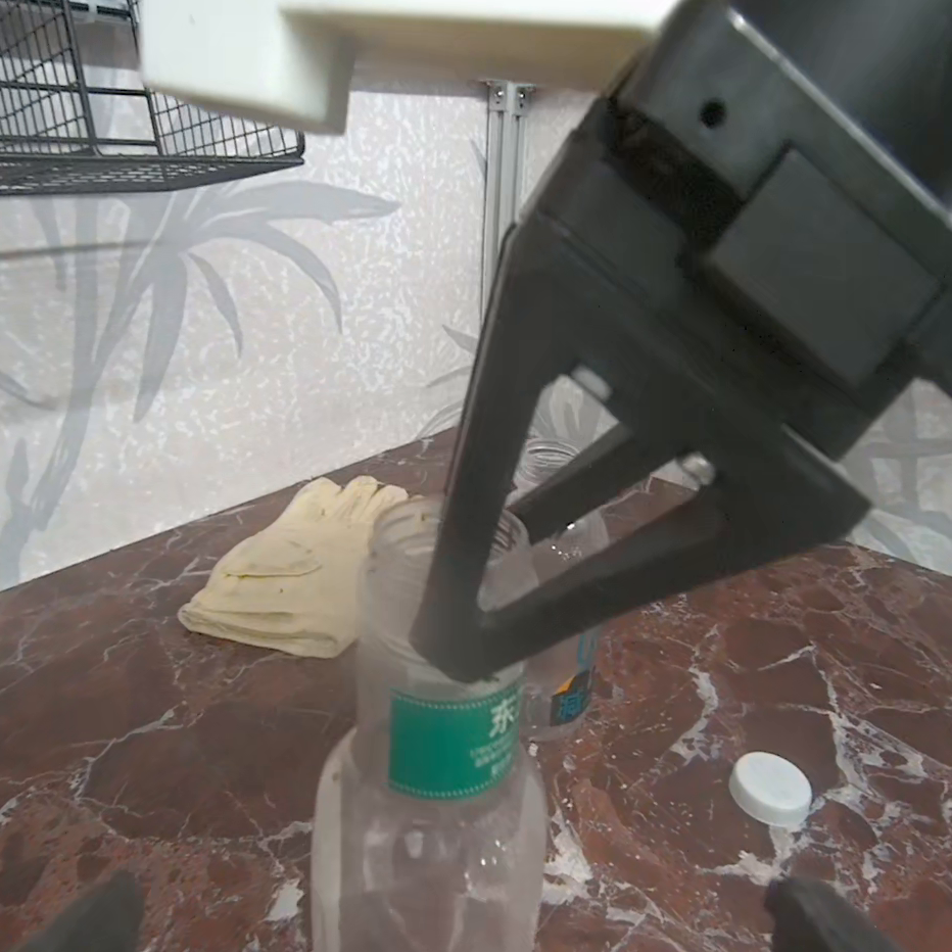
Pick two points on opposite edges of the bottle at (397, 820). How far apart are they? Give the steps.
Real size ≈ 5.7 cm
Edges: (314, 820), (545, 820)
Size in pixels = 545 − 314 = 231 px
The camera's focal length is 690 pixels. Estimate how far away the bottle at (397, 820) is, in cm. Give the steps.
Distance = focal length × real size / size in pixels = 690 × 5.7 / 231 = 17.0 cm
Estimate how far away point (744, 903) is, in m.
0.33
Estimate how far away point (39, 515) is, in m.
0.58
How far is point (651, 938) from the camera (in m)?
0.31
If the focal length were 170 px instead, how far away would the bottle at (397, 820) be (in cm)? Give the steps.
Distance = focal length × real size / size in pixels = 170 × 5.7 / 231 = 4.2 cm
